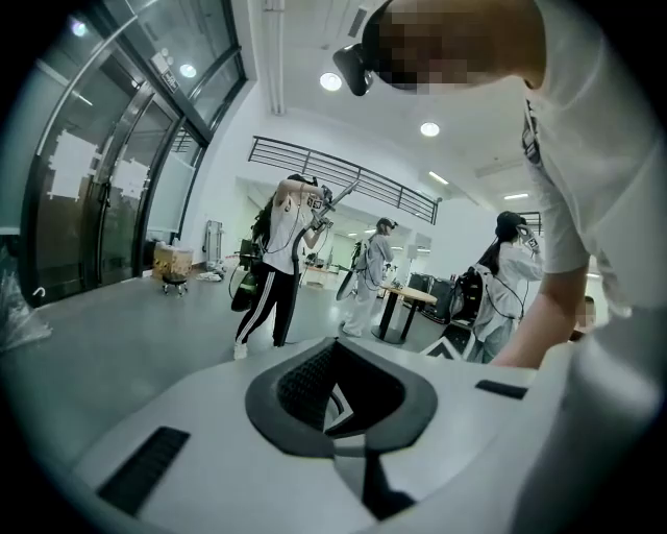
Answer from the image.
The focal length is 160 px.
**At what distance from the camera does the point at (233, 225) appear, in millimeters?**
4422 mm

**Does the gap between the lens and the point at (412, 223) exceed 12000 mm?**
no

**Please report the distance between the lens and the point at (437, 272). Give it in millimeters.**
4805 mm

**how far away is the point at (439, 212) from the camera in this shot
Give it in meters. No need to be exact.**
5.13 m

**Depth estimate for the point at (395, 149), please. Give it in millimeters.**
4714 mm

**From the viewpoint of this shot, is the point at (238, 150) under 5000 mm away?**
yes

